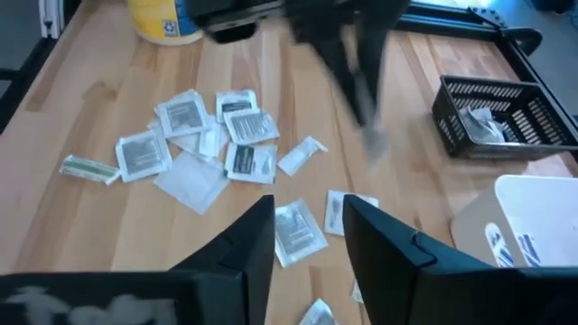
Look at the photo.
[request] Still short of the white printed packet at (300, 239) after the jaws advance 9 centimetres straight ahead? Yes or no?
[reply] yes
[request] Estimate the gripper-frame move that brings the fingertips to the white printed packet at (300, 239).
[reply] 0.2 centimetres to the right, 12.0 centimetres down, 15.0 centimetres forward
